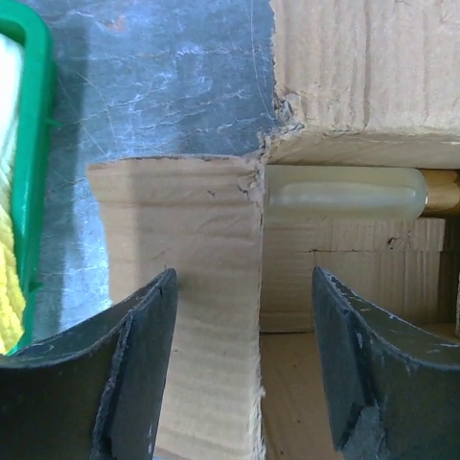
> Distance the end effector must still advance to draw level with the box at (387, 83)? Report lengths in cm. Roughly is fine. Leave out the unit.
5
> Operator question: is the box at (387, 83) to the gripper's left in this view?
No
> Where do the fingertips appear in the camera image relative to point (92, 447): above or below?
Above
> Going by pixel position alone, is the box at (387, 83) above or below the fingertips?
Above
